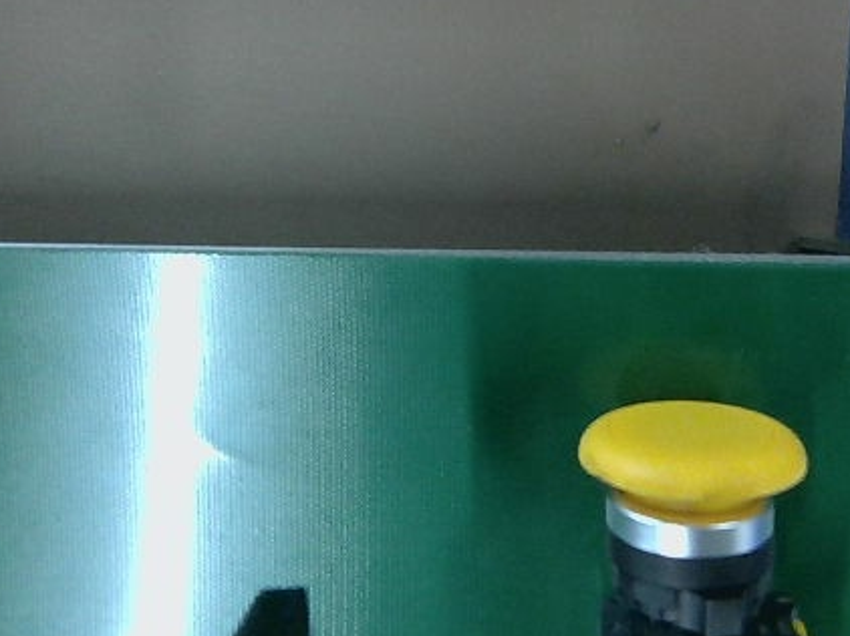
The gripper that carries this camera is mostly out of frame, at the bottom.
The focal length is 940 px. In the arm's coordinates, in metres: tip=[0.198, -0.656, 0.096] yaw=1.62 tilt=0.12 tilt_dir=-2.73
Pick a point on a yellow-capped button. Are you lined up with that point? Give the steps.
Yellow-capped button: at (697, 463)
Going straight down, the gripper lands at: (586, 562)
Error right in the picture ≈ 0.019 m
Error up in the picture ≈ 0.023 m
Picture right, in the arm's axes = (cos(yaw), sin(yaw)) = (cos(1.62), sin(1.62)) = (-0.049, 0.999)
Picture up, in the arm's axes = (-sin(yaw), cos(yaw)) = (-0.999, -0.049)
Move = error right × picture right + error up × picture up = 0.019 × (-0.049, 0.999) + 0.023 × (-0.999, -0.049) = (-0.024, 0.018) m
New position = tip + move = (0.198, -0.656) + (-0.024, 0.018) = (0.174, -0.638) m
Length of the move = √((-0.024)² + 0.018²) = 0.030 m
Lined up (within 0.02 m)? 0.030 ≥ 0.02, so no
